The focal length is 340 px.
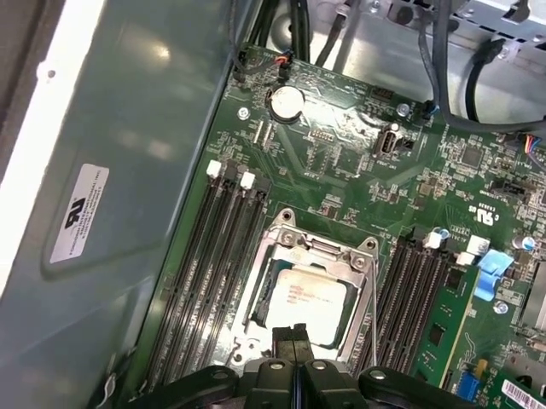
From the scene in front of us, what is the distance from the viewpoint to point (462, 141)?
8.43 inches

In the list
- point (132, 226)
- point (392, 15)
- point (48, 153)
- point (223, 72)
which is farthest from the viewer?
point (392, 15)

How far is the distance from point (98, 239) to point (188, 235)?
0.309 feet

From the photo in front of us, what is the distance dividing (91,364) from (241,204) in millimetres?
112

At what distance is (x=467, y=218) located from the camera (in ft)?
0.701

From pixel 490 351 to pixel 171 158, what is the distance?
22.7 centimetres

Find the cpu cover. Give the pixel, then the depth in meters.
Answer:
[329, 255], 0.206 meters

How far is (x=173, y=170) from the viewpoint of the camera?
177mm

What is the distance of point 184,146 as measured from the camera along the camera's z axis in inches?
7.13

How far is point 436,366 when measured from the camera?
186 mm

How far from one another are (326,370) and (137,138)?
10.3 cm

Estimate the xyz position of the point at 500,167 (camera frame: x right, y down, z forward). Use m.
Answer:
(0.147, -0.026, 0.214)

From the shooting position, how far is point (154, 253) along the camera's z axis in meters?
0.190

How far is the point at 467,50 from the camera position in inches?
8.93

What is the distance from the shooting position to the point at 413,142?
203mm

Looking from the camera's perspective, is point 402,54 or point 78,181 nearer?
point 78,181

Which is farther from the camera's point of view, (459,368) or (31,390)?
(459,368)

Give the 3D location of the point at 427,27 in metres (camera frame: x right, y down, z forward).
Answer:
(0.106, -0.122, 0.226)
